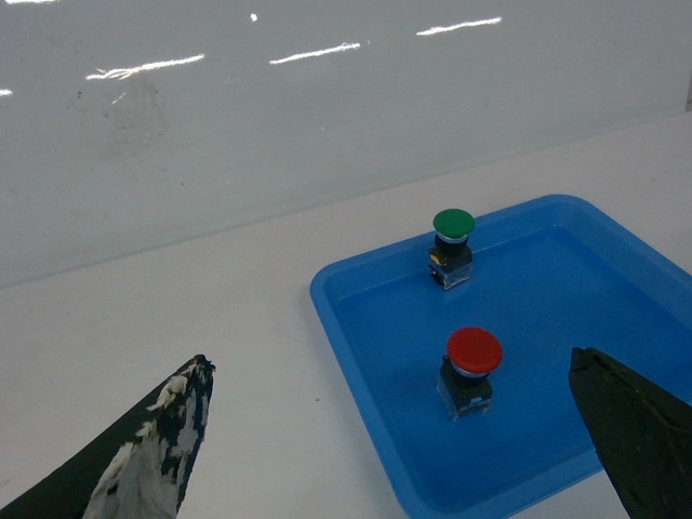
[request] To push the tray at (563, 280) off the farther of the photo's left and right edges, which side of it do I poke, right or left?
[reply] Right.
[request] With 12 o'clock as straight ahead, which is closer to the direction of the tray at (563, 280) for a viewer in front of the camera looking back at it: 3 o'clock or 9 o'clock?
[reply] 9 o'clock.
